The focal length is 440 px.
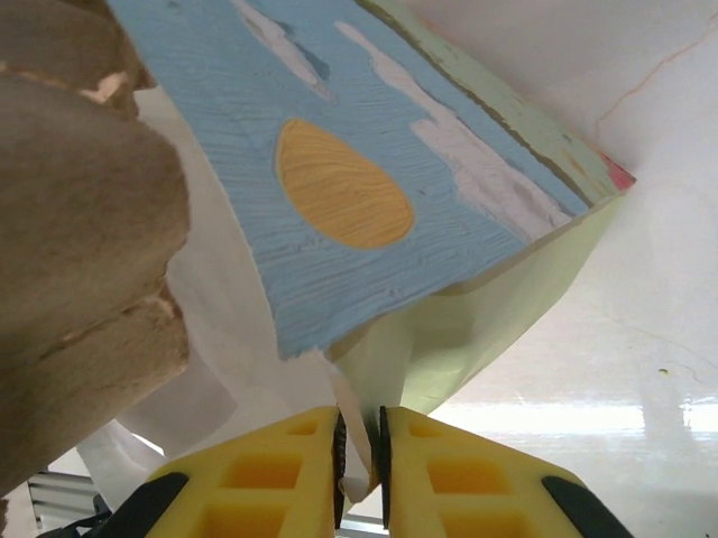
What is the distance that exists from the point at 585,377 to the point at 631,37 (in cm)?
21.5

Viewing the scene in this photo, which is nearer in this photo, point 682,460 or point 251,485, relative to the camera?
point 251,485

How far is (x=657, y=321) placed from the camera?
0.891ft

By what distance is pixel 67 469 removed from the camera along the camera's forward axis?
67.1cm

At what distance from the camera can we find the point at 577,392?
0.300m

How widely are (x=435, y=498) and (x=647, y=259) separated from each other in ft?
0.896

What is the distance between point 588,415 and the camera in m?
0.298

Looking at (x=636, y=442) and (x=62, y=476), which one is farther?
(x=62, y=476)

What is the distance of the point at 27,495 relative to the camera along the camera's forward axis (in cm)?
73.7

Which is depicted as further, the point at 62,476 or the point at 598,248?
the point at 62,476

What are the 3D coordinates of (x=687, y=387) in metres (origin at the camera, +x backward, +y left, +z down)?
(-0.268, -0.203, 0.073)

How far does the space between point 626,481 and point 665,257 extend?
15.2 cm

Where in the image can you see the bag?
[337,191]

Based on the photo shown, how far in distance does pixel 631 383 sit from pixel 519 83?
0.690 ft

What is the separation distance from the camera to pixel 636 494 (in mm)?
289

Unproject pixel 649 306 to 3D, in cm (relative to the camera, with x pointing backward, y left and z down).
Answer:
(-27.3, -18.3, 2.3)

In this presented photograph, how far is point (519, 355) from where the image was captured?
31.6cm

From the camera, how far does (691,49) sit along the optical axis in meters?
0.248
